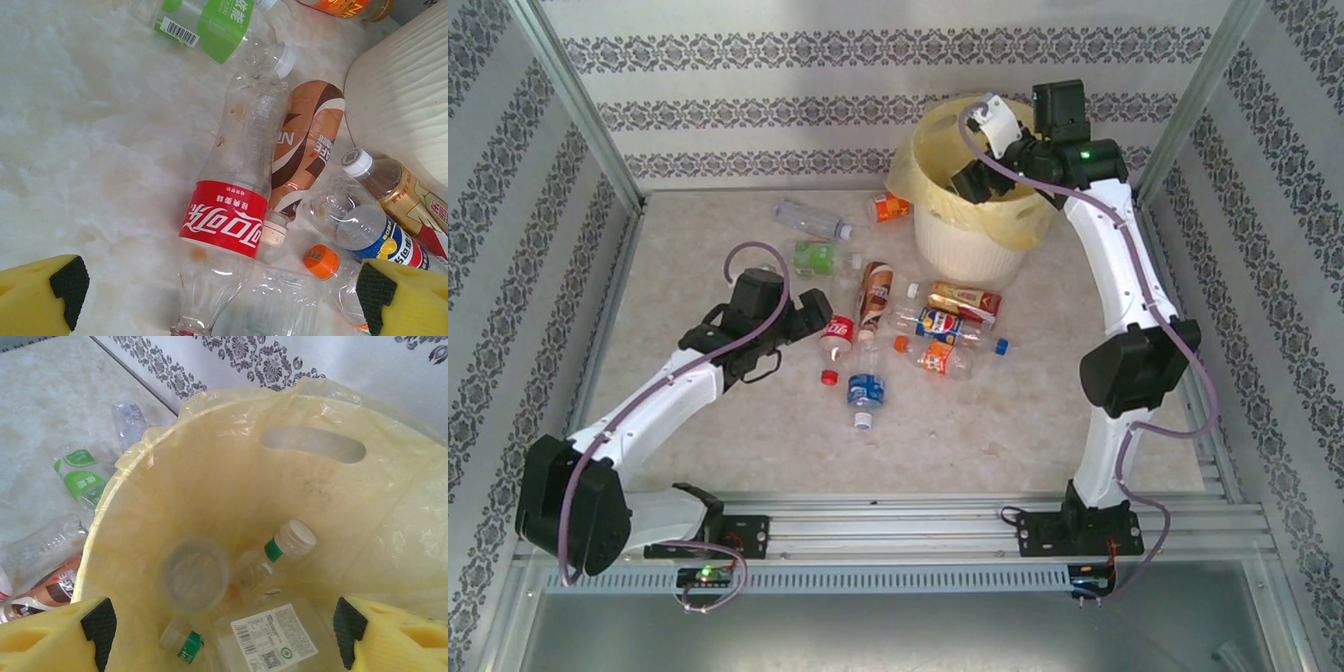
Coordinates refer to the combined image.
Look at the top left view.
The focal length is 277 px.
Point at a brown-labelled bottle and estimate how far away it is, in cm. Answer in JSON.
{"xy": [308, 140], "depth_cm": 25.0}
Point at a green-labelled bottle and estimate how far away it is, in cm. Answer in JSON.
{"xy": [217, 21], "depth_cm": 23.2}
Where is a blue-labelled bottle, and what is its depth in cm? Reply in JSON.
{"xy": [371, 234], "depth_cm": 25.8}
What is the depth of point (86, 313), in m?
0.194
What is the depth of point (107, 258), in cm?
20.8
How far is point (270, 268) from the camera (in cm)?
27.0
